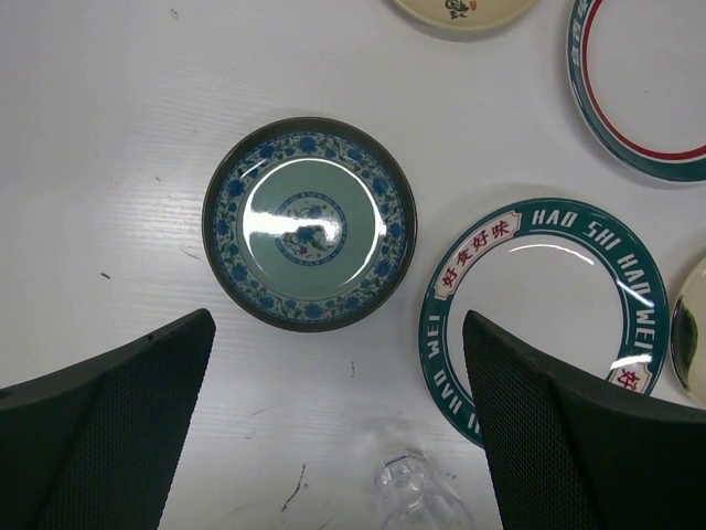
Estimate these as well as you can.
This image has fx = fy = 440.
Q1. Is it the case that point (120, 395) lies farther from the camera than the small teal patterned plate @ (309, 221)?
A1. No.

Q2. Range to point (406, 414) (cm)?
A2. That's 33.6 centimeters.

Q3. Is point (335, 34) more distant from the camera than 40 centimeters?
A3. No.

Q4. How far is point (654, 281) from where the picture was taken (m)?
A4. It's roughly 0.329 meters from the lens.

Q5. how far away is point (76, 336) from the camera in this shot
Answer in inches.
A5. The depth is 12.1 inches.

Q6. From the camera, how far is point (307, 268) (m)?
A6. I'd estimate 0.317 meters.

